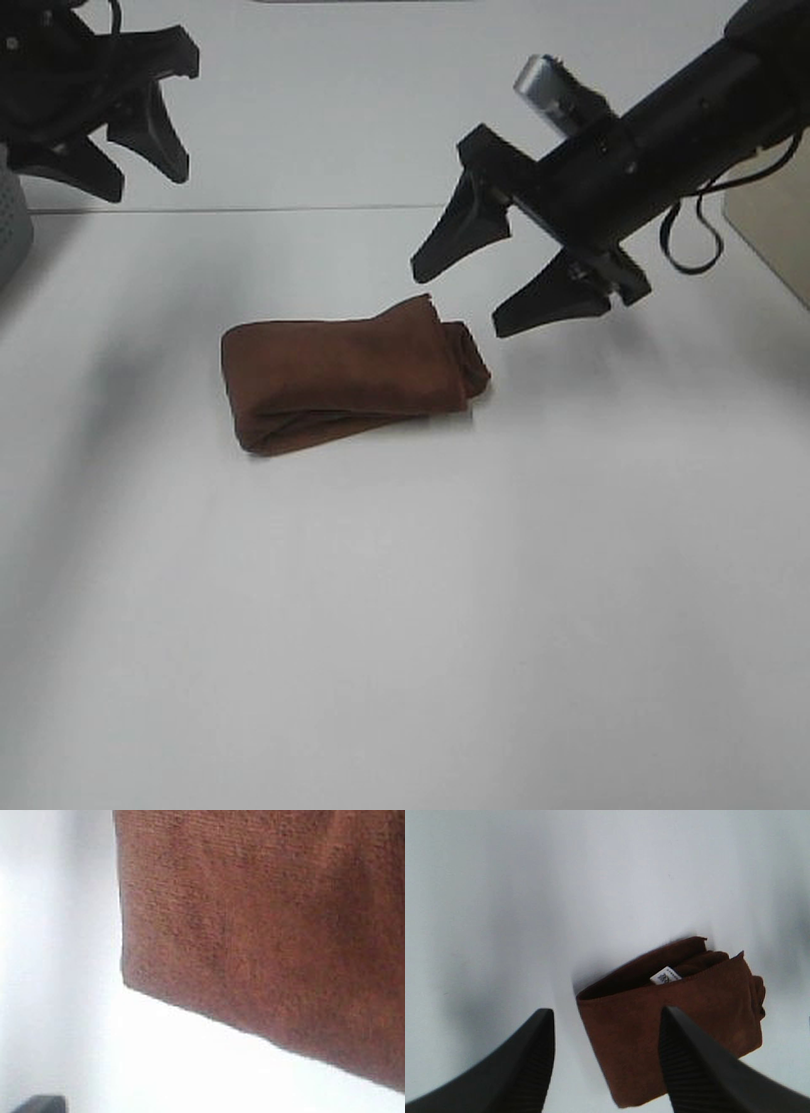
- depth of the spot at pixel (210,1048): 31.3 centimeters
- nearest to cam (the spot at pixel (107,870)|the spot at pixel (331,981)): the spot at pixel (331,981)
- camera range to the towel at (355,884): 16.9 centimeters
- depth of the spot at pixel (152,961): 23.8 centimeters
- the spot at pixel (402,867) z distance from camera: 15.6 centimeters
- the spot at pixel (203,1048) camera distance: 31.6 centimeters
